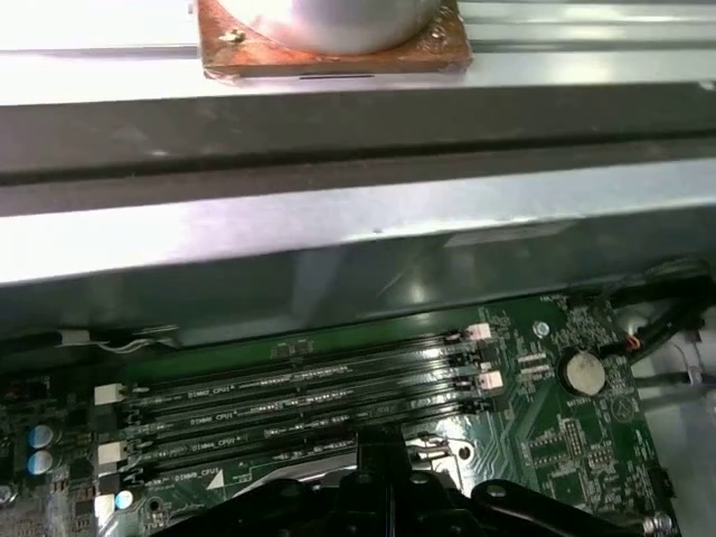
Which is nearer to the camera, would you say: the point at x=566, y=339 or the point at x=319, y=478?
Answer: The point at x=319, y=478.
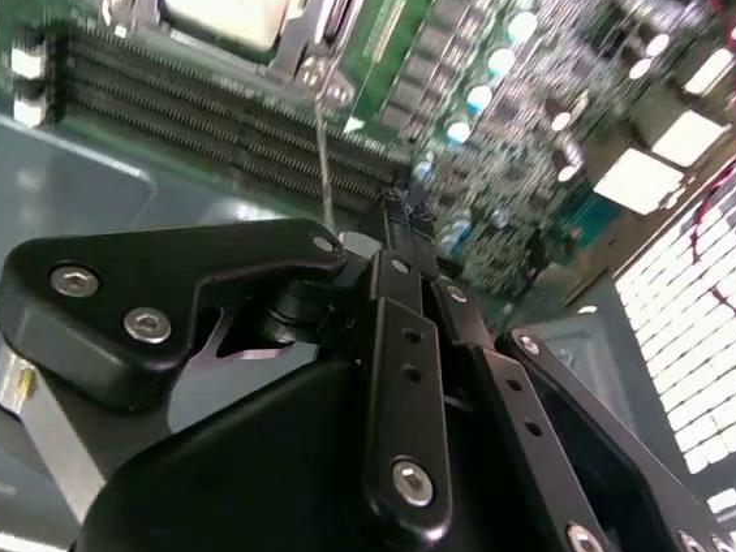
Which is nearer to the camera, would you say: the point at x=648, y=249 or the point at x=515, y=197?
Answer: The point at x=648, y=249.
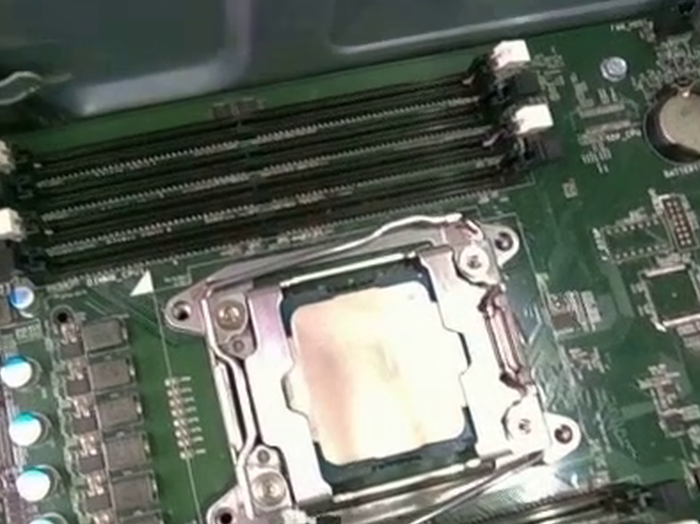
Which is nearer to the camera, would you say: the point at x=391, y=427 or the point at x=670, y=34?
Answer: The point at x=391, y=427.
